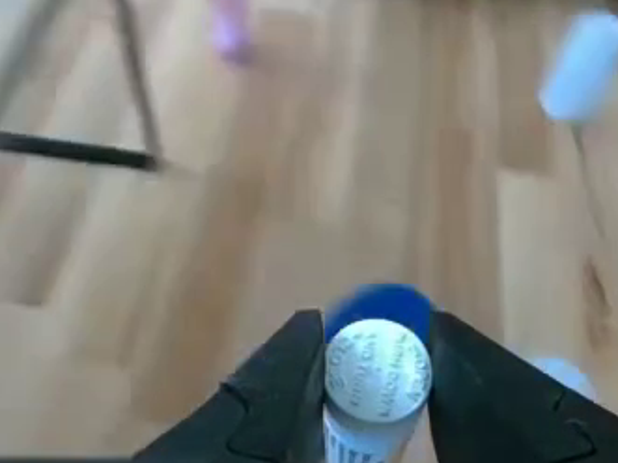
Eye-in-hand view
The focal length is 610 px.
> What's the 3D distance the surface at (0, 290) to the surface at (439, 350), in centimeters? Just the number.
27.0
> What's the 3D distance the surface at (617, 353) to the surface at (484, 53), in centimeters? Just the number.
22.1
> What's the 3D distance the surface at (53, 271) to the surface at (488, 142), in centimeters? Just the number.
25.9
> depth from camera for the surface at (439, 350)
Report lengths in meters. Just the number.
0.093
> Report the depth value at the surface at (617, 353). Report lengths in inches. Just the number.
11.7
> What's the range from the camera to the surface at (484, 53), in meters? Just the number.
0.414
